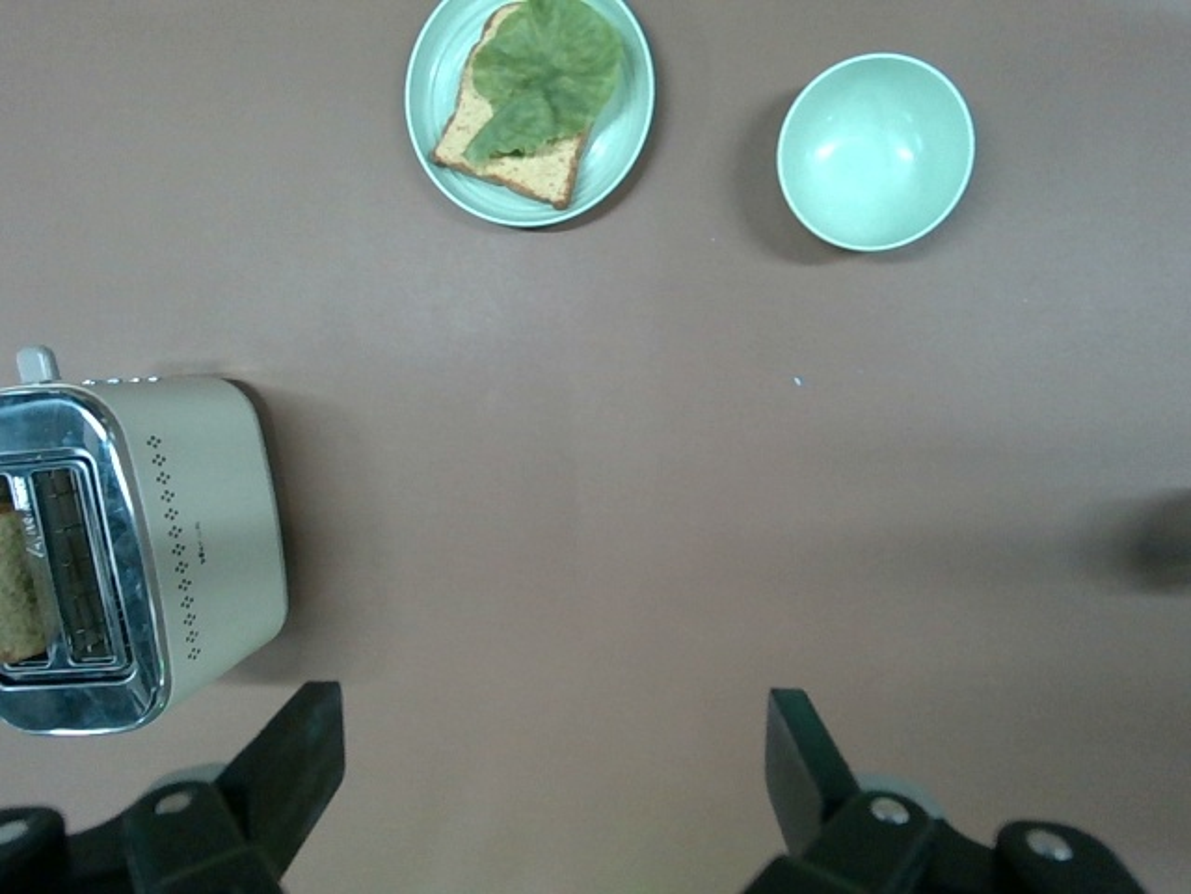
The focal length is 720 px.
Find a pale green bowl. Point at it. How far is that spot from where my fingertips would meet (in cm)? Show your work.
Where the fingertips would meet: at (556, 728), depth ≈ 16.4 cm
Pale green bowl: at (873, 151), depth ≈ 54.5 cm
Ahead = object depth − fingertip depth = 54.5 − 16.4 = 38.1 cm
Right of the fingertips ≈ 21.7 cm
Down from the fingertips ≈ -29.3 cm
Straight-line distance = √(ahead² + right² + down²) = √(38.1² + 21.7² + (-29.3)²) = 52.7 cm
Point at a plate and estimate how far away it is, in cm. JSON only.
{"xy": [616, 161], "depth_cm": 56.7}
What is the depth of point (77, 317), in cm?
65.8
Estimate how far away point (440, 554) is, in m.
0.65
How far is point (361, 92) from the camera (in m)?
0.60
